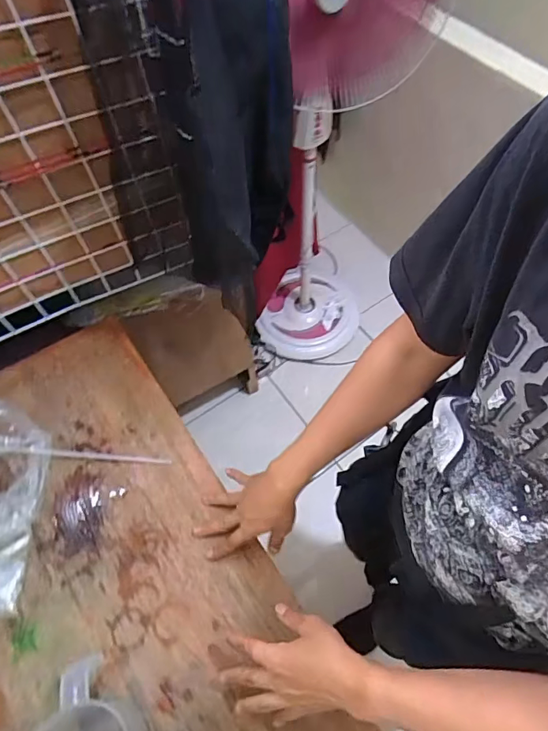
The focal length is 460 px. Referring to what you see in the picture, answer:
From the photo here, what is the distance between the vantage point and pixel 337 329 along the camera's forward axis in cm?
166.2

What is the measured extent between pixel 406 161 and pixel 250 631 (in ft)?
4.779

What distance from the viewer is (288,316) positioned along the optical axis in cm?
167.4

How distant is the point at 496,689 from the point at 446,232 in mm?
387

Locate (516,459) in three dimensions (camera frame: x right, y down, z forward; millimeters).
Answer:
(174, 67, 316)

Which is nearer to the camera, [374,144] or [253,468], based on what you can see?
[374,144]

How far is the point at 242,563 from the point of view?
67.0 centimetres

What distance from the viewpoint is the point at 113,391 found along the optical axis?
794 millimetres

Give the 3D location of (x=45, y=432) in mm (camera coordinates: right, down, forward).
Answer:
(-351, 102, 759)

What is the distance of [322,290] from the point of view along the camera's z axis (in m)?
1.705

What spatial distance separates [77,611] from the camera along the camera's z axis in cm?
65.0

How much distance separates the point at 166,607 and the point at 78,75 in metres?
0.699

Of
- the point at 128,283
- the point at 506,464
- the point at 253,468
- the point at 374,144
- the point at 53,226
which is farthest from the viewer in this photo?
the point at 253,468

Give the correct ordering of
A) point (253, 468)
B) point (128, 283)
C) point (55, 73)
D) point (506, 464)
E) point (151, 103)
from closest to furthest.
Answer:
point (506, 464)
point (55, 73)
point (151, 103)
point (128, 283)
point (253, 468)

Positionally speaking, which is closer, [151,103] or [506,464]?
[506,464]

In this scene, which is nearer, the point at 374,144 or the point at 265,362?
the point at 374,144

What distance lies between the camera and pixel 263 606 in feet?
2.068

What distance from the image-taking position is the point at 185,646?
61.8 cm

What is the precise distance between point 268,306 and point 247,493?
1.124 m

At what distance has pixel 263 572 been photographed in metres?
0.663

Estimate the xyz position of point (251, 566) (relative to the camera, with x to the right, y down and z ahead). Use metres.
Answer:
(-0.027, 0.281, 0.668)

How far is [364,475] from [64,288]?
60.9 cm

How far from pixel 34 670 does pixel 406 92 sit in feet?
4.764
